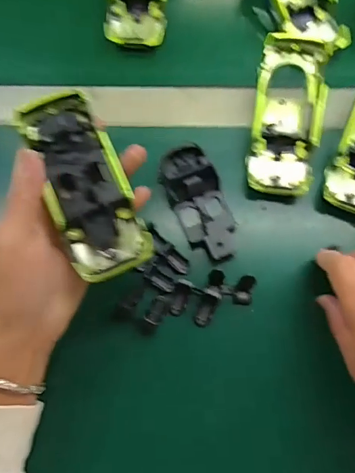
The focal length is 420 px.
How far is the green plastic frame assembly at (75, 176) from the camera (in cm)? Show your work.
Endpoints: (46, 96), (119, 275)
Real size ≈ 13.4 cm
Apparent size = √((119 − 46)² + (275 − 96)²) = 193 px
Distance = focal length × real size / apparent size = 420 × 13.4 / 193 = 29.2 cm
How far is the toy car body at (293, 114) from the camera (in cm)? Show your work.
Endpoints: (299, 38), (277, 196)
Real size ≈ 13.8 cm
Apparent size = √((299 − 277)² + (196 − 38)²) = 160 px
Distance = focal length × real size / apparent size = 420 × 13.8 / 160 = 36.2 cm
